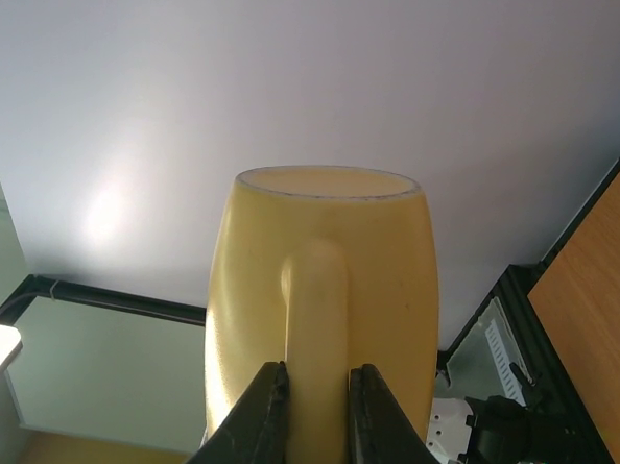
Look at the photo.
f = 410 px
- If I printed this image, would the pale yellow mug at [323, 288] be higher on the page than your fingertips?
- yes
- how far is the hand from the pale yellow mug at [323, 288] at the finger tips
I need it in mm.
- 23 mm
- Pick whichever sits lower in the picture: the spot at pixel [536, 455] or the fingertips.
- the spot at pixel [536, 455]
